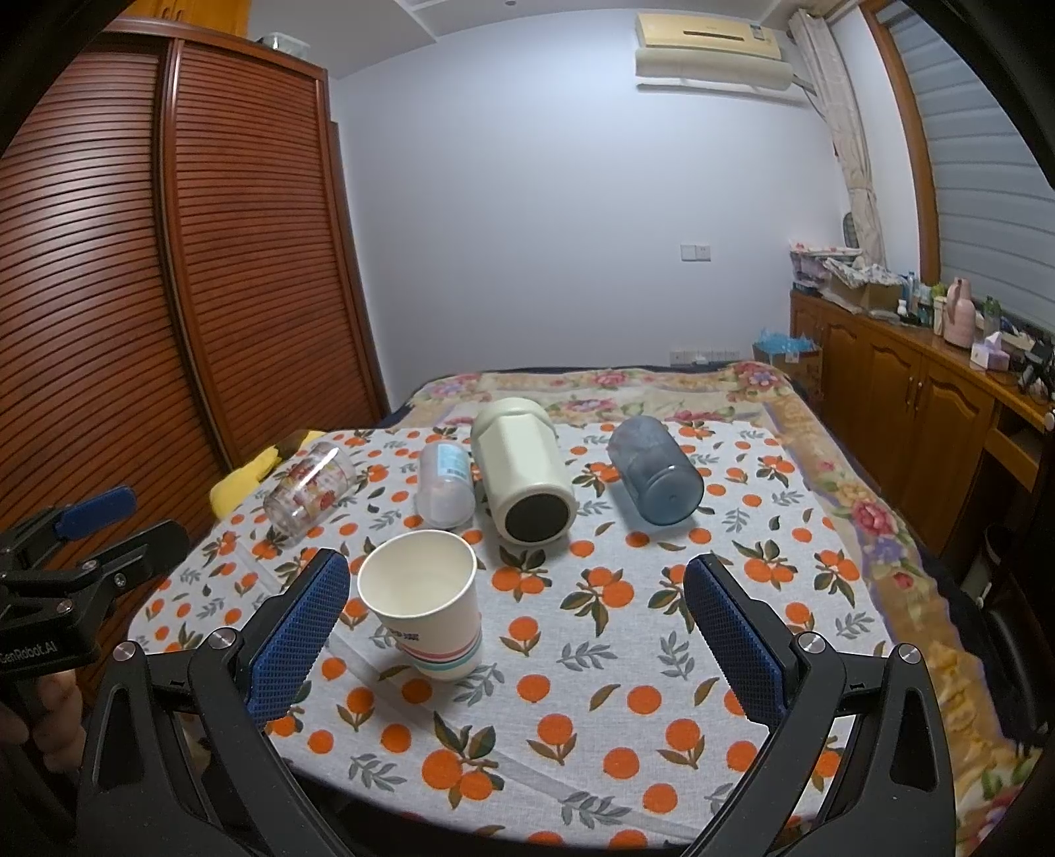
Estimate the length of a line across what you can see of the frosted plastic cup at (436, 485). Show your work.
True span: about 5.1 cm
Edge pixels: (417, 485), (472, 485)
Span in the image = 472 - 417 = 55 px
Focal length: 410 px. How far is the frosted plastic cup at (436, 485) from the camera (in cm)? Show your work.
Depth = focal length * true span / span in the image = 410 * 5.1 / 55 = 38.0 cm
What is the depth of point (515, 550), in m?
0.34
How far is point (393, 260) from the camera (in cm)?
219.3
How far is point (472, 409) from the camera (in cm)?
130.0
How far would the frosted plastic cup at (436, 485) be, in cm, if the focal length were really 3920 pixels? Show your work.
Depth = focal length * true span / span in the image = 3920 * 5.1 / 55 = 363.5 cm
